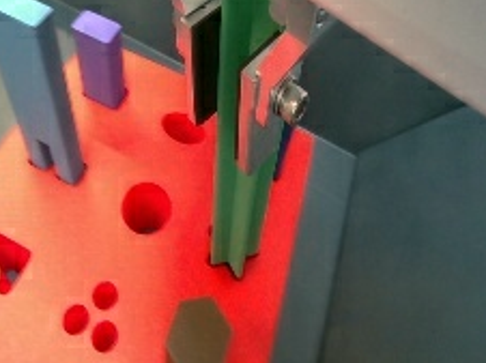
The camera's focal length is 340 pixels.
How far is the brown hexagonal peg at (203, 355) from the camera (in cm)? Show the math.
True span ≈ 2.8 cm
Edge pixels: (165, 348), (225, 359)
Span in pixels = √((225 - 165)² + (359 - 348)²) = 61 px
Depth = focal length × true span / span in pixels = 340 × 2.8 / 61 = 15.6 cm
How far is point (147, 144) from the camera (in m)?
0.278
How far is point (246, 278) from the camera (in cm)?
23.6
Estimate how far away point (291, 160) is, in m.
0.292
